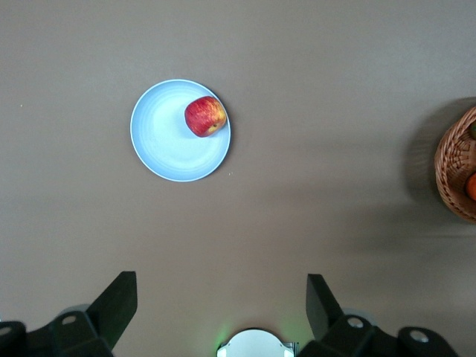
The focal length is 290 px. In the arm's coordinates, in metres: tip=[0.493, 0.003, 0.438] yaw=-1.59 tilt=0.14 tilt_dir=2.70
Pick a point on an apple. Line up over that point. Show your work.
Apple: at (205, 115)
Going straight down, the gripper lands at: (247, 165)
Offset right in the image ≈ -0.068 m
Offset up in the image ≈ 0.102 m
Image right, in the arm's axes = (cos(yaw), sin(yaw)) = (cos(-1.59), sin(-1.59)) = (-0.019, -1.000)
Image up, in the arm's axes = (-sin(yaw), cos(yaw)) = (1.000, -0.019)
Move = offset right * image right + offset up * image up = -0.068 * (-0.019, -1.000) + 0.102 * (1.000, -0.019) = (0.103, 0.066) m
Goal = tip + move = (0.493, 0.003) + (0.103, 0.066) = (0.596, 0.069) m
Length of the move = sqrt(0.103^2 + 0.066^2) = 0.122 m
Lined up before moving (within 0.02 m)? 0.122 >= 0.02, so no
